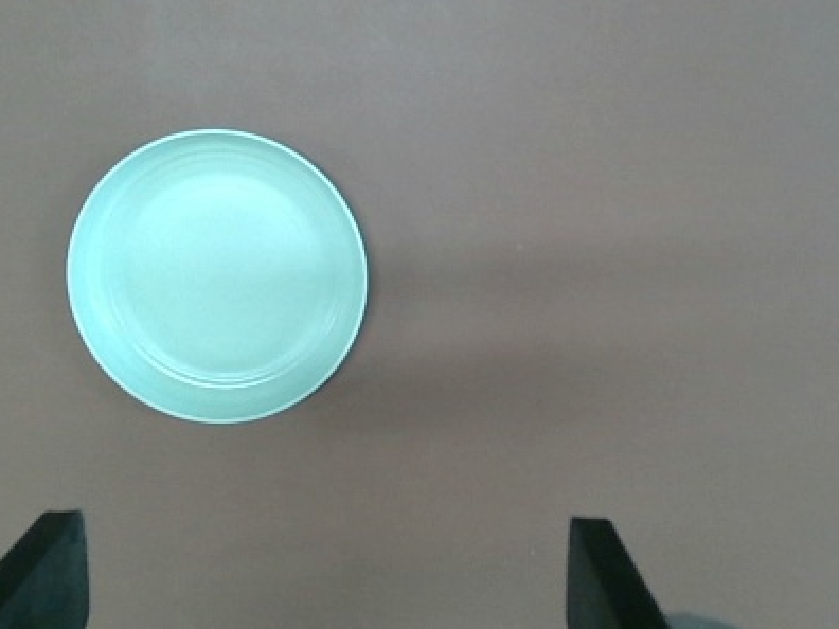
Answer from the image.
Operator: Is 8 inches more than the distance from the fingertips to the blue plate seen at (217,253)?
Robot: No
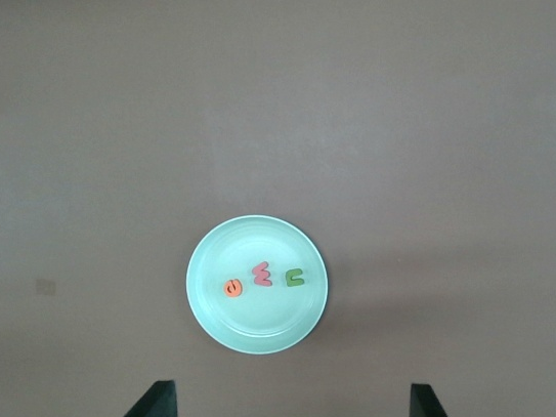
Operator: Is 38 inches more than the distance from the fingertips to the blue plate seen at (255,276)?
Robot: Yes
